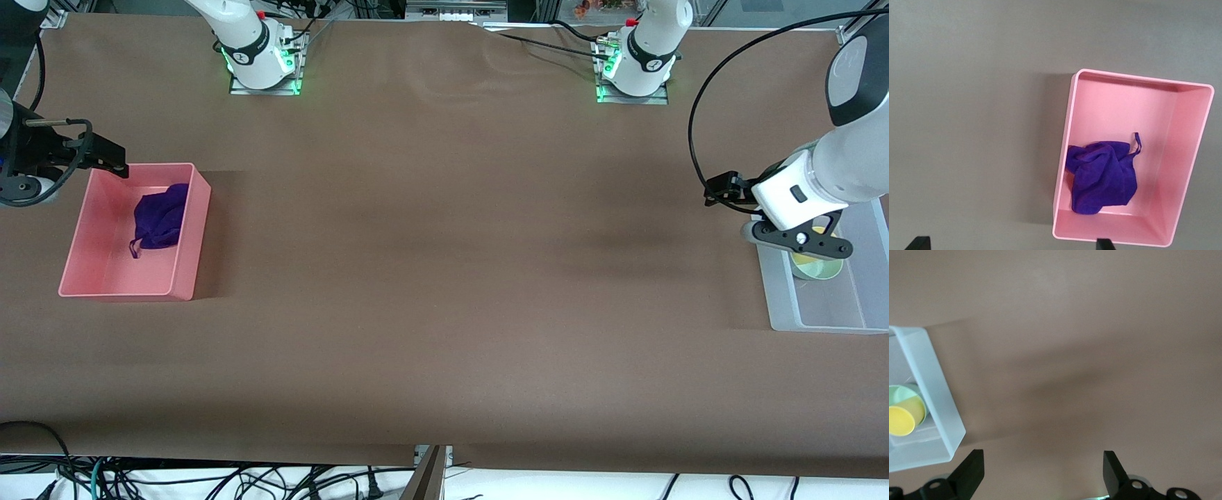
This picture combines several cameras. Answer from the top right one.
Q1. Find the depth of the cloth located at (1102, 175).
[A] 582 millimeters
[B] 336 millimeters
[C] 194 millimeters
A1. [A] 582 millimeters

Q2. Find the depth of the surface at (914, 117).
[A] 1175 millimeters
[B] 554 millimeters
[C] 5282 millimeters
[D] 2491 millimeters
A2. [B] 554 millimeters

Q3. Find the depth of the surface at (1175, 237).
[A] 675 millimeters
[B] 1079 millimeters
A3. [A] 675 millimeters

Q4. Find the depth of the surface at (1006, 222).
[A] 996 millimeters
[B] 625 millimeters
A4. [B] 625 millimeters

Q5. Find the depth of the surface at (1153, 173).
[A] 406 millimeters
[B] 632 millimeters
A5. [B] 632 millimeters

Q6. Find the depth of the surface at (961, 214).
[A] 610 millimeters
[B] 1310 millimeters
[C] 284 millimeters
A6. [A] 610 millimeters

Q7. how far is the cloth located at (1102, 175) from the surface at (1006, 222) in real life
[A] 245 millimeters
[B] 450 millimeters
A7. [A] 245 millimeters

